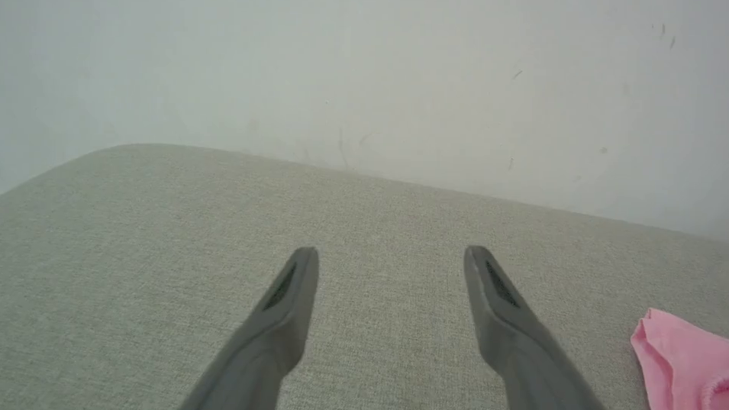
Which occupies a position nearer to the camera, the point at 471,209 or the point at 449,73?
the point at 471,209

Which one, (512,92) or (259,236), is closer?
(259,236)

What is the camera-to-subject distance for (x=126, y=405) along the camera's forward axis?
0.19 m

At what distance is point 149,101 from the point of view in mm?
642

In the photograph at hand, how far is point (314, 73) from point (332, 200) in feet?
0.86

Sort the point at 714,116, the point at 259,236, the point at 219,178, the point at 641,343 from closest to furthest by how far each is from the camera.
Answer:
1. the point at 641,343
2. the point at 259,236
3. the point at 219,178
4. the point at 714,116

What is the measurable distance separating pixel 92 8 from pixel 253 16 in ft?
0.84

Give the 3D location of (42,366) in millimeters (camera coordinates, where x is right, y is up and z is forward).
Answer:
(-169, -85, 208)

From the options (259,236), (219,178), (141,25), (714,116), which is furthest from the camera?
(141,25)

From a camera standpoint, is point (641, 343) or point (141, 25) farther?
point (141, 25)

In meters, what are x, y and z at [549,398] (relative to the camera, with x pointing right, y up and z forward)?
(0.030, -0.032, 0.058)

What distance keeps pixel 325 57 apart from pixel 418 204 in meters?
0.28

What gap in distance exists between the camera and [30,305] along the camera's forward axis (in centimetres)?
24.3

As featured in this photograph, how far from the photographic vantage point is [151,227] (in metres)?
0.32

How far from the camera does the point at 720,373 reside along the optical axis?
0.19m

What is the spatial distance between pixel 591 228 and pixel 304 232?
11.53 inches

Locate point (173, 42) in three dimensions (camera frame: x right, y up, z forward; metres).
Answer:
(-0.282, 0.242, 0.579)

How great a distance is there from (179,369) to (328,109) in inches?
17.37

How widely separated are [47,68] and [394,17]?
58.3cm

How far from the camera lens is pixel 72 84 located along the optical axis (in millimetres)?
658

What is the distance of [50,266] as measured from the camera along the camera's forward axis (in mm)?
274

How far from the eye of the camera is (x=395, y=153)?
59.3 cm

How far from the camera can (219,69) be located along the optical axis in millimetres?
586
